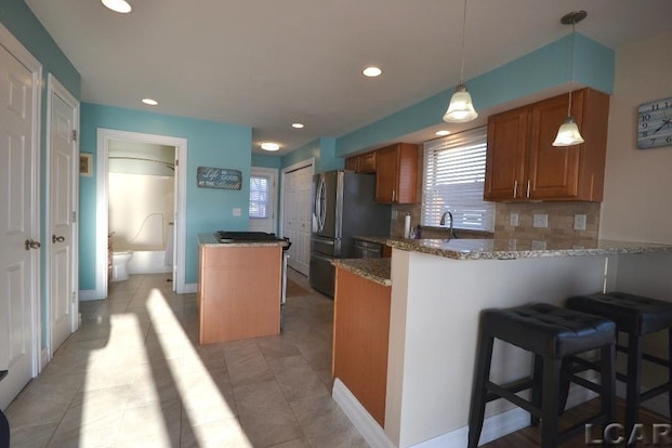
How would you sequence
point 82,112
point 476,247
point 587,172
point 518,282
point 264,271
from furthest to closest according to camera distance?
point 82,112 → point 264,271 → point 587,172 → point 518,282 → point 476,247

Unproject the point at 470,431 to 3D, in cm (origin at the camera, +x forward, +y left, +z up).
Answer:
(159, -68, -104)

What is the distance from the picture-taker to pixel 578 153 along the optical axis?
6.98 ft

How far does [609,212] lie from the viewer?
2194 millimetres

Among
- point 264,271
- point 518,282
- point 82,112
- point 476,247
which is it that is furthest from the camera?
point 82,112

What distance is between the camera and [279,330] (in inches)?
120

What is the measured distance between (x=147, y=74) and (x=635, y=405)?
409cm

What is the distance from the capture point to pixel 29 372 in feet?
6.73

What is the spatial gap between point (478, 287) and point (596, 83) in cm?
171

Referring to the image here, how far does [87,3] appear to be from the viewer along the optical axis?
189cm

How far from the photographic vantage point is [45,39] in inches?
86.3

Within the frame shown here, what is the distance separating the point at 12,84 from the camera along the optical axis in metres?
1.78

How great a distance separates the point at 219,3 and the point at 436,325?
2.13m

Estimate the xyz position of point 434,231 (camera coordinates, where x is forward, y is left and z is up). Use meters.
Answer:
(3.64, -1.13, -0.08)

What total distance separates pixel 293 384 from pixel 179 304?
7.52 feet

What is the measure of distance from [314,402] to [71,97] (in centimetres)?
312

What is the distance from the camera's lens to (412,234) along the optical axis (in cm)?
386

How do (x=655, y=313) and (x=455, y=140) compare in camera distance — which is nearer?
(x=655, y=313)

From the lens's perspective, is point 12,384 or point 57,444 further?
point 12,384

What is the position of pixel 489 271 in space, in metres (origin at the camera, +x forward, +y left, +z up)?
(1.60, -0.78, -0.24)

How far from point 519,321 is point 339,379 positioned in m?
1.15

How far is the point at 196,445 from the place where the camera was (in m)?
1.55
